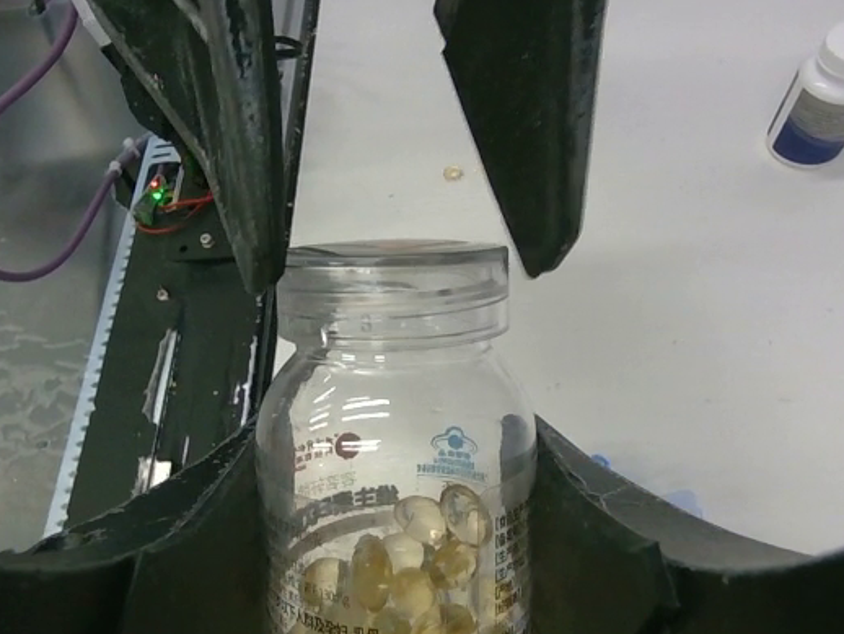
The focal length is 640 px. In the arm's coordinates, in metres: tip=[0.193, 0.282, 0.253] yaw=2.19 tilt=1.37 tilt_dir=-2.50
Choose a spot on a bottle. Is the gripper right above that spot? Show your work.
Bottle: at (396, 427)
Spot straight below the gripper: (400, 419)
Offset right in the image ≈ 0.007 m
Offset up in the image ≈ -0.022 m
Image right, in the arm's axes = (cos(yaw), sin(yaw)) = (cos(2.19), sin(2.19)) = (-0.580, 0.814)
Image up, in the arm's axes = (-sin(yaw), cos(yaw)) = (-0.814, -0.580)
Move = offset right × image right + offset up × image up = 0.007 × (-0.580, 0.814) + (-0.022) × (-0.814, -0.580) = (0.014, 0.018) m
Goal = tip + move = (0.193, 0.282) + (0.014, 0.018) = (0.207, 0.300) m
Distance to move = √(0.014² + 0.018²) = 0.023 m
Lined up (within 0.02 m)? 0.023 ≥ 0.02, so no
